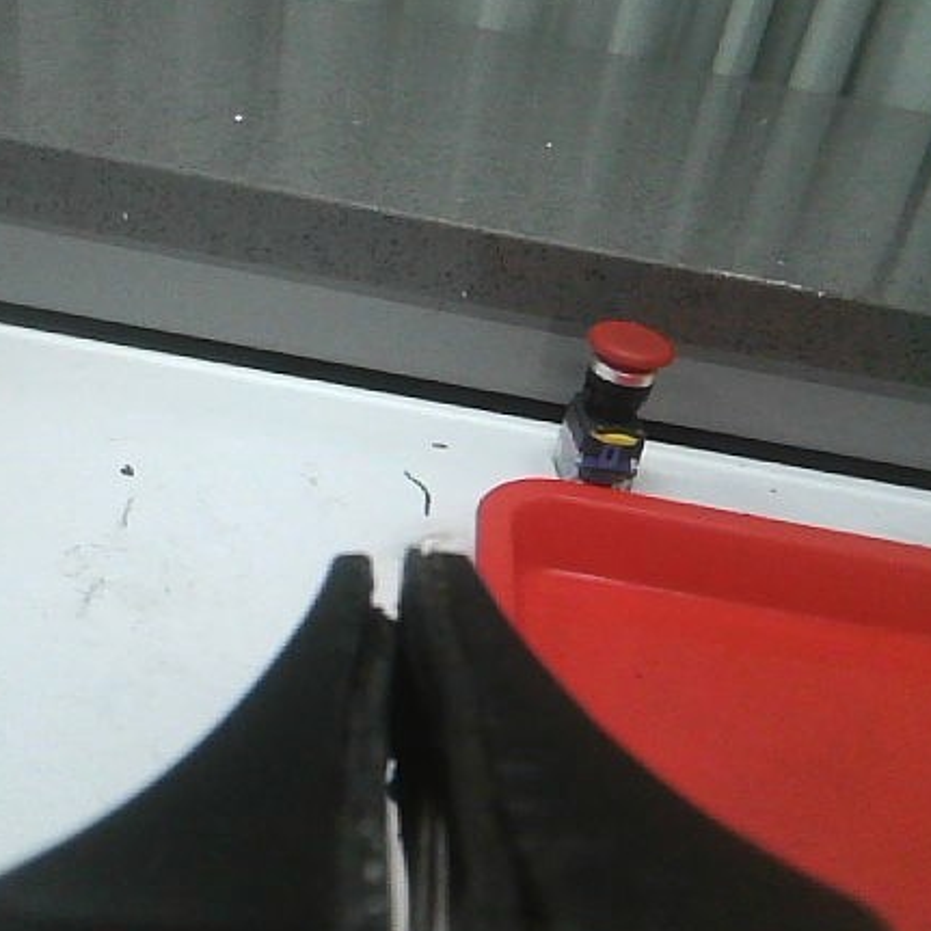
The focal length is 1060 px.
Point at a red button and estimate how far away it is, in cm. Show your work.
Position in the image: (631, 348)
Endpoints: (591, 340), (674, 354)
Apparent size = √((674 - 591)² + (354 - 340)²) = 84 px
Real size ≈ 3.6 cm
Distance = focal length × real size / apparent size = 1060 × 3.6 / 84 = 45.4 cm
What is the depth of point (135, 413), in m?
0.486
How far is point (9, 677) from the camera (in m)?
0.334
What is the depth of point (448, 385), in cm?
55.6
